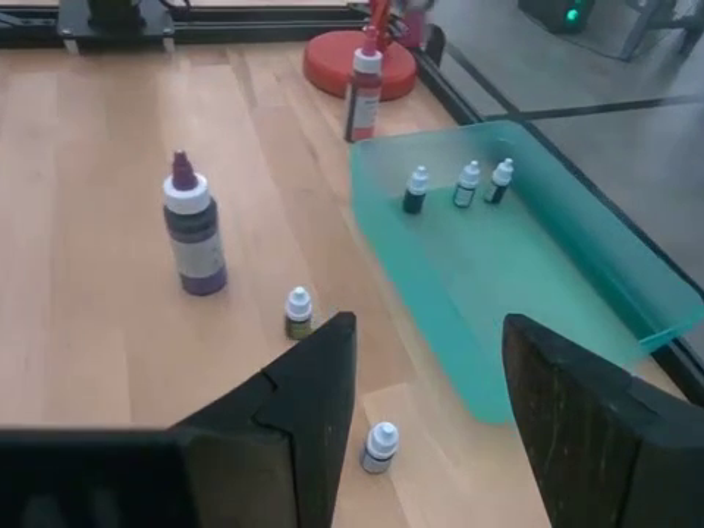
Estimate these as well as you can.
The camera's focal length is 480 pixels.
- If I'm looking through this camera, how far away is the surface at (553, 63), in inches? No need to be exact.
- About 107 inches.
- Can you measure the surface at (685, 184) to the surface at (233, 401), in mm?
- About 2498 millimetres.
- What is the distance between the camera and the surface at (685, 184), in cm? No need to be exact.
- About 202 centimetres.
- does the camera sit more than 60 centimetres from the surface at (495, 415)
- No.
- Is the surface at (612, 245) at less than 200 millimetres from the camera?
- No.
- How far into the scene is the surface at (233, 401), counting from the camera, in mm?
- About 68 millimetres.
